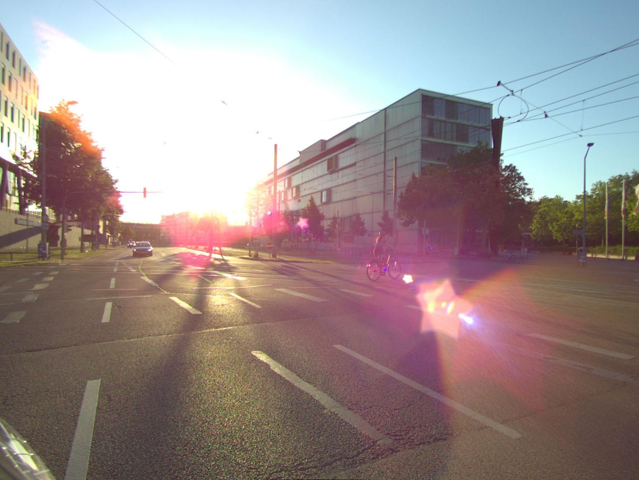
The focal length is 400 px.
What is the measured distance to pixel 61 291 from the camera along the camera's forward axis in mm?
11705

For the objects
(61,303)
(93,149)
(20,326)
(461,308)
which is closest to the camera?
(20,326)

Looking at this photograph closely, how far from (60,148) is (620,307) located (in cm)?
4072

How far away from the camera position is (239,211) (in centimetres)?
3260

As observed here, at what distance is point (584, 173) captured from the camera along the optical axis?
3474cm

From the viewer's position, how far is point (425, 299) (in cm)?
972

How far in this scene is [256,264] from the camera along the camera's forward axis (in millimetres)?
24590

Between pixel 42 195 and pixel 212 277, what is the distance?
2620 cm

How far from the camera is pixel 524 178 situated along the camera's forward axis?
185 feet

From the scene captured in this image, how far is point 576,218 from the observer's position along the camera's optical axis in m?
78.3

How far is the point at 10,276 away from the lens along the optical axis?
16694mm

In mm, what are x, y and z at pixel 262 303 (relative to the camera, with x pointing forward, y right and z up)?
(9483, -1343, -1453)

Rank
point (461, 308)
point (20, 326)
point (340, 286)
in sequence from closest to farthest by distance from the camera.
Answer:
1. point (20, 326)
2. point (461, 308)
3. point (340, 286)

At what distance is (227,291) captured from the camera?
11.7m

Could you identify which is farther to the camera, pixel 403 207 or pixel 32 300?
pixel 403 207

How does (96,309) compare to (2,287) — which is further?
(2,287)

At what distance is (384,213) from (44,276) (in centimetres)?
5142

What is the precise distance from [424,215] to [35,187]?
40575 millimetres

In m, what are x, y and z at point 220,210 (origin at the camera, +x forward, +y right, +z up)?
(47.98, -11.87, 3.47)

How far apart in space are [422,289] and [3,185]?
63179mm

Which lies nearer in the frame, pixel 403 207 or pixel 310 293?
pixel 310 293

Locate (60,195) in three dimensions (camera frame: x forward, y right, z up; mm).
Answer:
(35629, -22880, 3850)

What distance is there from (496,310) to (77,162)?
1509 inches
